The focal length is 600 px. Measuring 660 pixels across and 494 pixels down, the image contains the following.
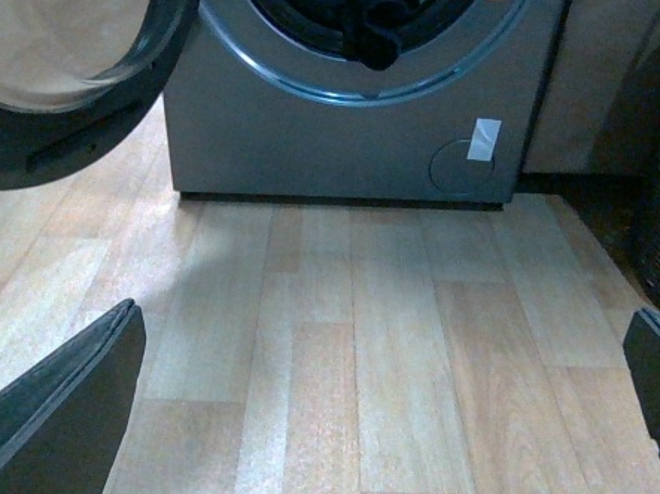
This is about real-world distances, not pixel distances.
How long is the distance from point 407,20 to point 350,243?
37.8 centimetres

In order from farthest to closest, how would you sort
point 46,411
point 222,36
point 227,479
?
1. point 222,36
2. point 227,479
3. point 46,411

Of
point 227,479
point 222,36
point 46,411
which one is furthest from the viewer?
point 222,36

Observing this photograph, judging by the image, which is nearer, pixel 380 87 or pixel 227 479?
pixel 227 479

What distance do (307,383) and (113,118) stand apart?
1.355 feet

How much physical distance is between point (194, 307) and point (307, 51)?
0.44 meters

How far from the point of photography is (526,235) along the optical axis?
3.634ft

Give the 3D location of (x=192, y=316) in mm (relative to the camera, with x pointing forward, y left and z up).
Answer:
(859, 197, -99)

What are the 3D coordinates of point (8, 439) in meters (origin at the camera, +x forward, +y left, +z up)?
(0.070, 0.037, -0.022)

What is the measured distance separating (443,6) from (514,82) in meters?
0.18

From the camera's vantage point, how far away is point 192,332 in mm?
835

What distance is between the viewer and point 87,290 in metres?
0.88

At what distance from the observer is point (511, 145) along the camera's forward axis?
3.466 feet

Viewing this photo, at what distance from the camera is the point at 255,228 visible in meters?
1.04

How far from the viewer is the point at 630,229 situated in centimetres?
107.0

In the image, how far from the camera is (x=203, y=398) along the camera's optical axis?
0.74 metres

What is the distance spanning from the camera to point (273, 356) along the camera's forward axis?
31.89 inches

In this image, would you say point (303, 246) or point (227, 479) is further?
point (303, 246)

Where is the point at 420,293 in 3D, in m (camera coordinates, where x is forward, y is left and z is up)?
(0.936, -0.141, -0.072)

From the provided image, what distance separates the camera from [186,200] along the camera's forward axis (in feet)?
3.66

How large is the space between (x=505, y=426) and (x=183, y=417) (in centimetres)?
39.0

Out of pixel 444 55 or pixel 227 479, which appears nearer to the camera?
pixel 227 479

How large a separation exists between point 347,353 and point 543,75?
0.57 metres
